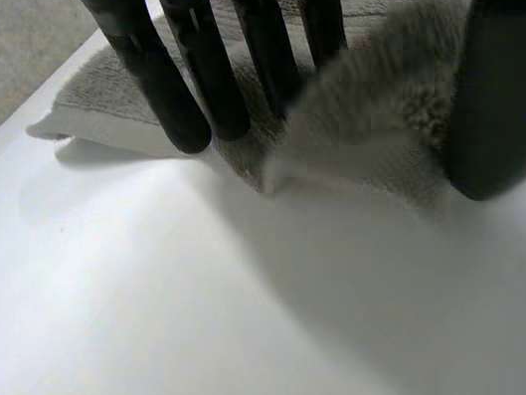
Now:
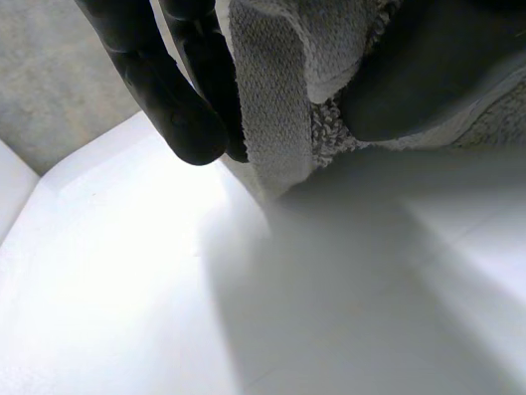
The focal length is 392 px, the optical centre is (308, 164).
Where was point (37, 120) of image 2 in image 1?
out of view
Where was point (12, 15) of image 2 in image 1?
out of view
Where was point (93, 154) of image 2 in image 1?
out of view
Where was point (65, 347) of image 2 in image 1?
out of view
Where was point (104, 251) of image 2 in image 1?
out of view
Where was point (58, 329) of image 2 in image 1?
out of view
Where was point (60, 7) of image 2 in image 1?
out of view
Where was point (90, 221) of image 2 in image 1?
out of view
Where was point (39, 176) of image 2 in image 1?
out of view
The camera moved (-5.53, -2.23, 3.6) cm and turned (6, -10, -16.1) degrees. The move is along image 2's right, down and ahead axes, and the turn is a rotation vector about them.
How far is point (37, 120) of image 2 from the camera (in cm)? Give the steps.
In image 1: out of view, so can't triangulate
Depth by eye ~ 57.0 cm
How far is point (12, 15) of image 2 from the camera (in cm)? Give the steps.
In image 1: out of view, so can't triangulate
Depth by eye ~ 51.4 cm
